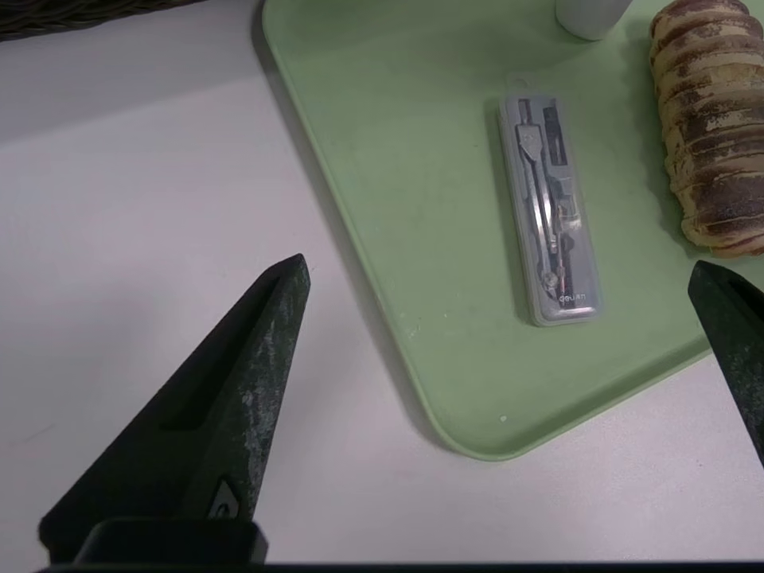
What's the end-to-end length of the flat plastic case at [549, 208]? Estimated 4.7 inches.
How wide is the flat plastic case at [549, 208] from the gripper's point of view? I'd put it at 1.3 inches.
